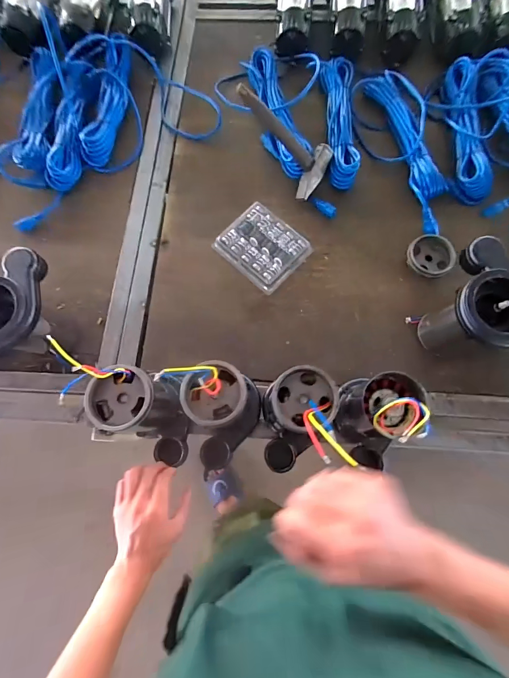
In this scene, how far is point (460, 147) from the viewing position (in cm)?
73.8

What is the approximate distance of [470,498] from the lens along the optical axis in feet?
4.35

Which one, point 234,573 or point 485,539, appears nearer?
point 234,573

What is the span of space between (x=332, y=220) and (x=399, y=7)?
60.2cm

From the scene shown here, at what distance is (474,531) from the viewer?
133.3 cm

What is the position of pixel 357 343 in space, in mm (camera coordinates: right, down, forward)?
(207, 9, 668)

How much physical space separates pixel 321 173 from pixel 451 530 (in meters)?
1.51

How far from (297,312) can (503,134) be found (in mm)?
644

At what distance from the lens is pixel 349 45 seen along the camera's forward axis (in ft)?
2.63

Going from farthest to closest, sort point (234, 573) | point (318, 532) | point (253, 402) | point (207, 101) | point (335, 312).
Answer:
point (207, 101)
point (335, 312)
point (253, 402)
point (234, 573)
point (318, 532)

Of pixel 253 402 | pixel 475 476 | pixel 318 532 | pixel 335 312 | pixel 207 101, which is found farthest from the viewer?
pixel 475 476

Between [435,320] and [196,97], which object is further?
[196,97]

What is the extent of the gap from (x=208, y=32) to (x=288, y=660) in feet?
5.25

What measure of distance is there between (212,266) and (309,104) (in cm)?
50.7

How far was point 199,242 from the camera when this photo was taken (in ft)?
2.41

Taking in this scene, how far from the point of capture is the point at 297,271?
0.70 m

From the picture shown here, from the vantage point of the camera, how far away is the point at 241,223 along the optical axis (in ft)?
2.34

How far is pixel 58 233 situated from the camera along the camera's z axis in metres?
0.76

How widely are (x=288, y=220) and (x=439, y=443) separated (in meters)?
0.55

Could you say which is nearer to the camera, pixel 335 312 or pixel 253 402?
pixel 253 402

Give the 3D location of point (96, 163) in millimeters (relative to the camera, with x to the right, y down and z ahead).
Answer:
(-369, -411, 772)

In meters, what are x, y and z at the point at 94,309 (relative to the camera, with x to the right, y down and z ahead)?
(-0.347, -0.065, 0.717)

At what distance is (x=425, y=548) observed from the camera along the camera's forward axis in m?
0.30
